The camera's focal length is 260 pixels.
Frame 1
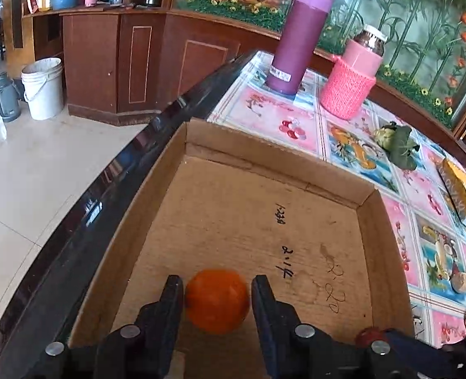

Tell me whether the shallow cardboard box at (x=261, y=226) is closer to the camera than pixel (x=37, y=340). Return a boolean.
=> False
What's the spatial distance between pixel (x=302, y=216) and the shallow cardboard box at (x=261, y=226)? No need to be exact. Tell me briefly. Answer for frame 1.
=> About 5 centimetres apart.
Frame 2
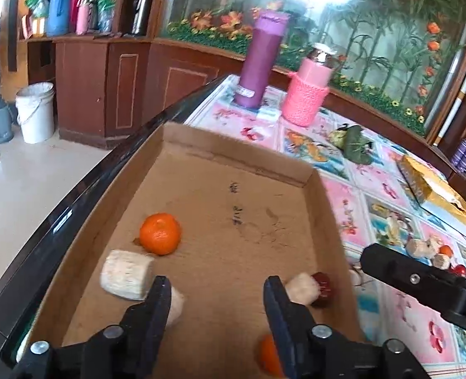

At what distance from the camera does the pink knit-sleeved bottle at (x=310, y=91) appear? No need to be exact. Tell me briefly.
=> 48 centimetres, roughly.
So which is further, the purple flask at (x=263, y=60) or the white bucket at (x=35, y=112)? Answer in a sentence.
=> The white bucket, it's more distant.
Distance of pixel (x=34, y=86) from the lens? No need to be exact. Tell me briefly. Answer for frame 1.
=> Roughly 116 centimetres.
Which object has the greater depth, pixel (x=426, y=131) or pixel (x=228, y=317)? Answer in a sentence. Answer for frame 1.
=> The more distant is pixel (x=426, y=131).
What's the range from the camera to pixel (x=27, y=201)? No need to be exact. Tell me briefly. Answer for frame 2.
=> 103 centimetres or so.
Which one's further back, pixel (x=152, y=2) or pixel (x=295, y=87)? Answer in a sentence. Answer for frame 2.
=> That would be pixel (x=152, y=2).
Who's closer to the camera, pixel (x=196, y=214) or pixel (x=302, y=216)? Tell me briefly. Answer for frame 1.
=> Going with pixel (x=196, y=214).
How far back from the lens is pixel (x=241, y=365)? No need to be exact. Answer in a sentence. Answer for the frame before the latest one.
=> I'd say 12 centimetres.
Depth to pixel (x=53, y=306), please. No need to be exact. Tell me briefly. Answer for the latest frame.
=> Somewhere near 11 centimetres.
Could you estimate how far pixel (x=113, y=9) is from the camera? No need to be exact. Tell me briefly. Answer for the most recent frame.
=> About 112 centimetres from the camera.
